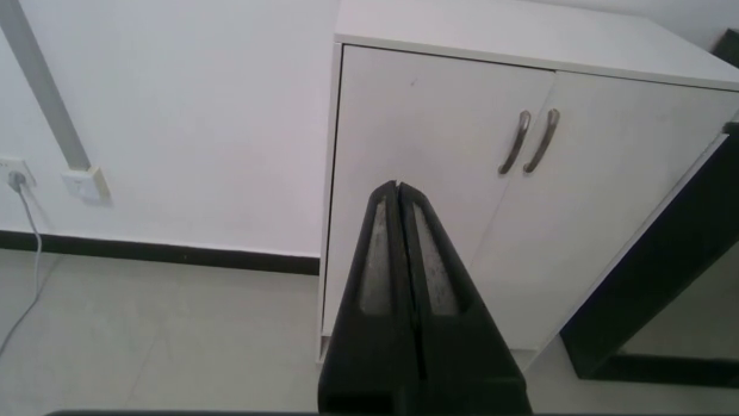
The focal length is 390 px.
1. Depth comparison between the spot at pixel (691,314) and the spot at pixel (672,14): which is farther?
The spot at pixel (691,314), by depth.
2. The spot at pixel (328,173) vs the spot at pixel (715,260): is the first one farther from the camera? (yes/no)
No.
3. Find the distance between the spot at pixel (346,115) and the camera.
Its depth is about 452 mm.
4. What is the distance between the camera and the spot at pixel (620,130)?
Estimated at 486 mm.
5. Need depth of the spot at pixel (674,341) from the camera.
837 mm from the camera.
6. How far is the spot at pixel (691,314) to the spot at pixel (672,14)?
approx 555 mm
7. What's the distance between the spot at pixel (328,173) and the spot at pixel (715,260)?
It comes to 642 mm.
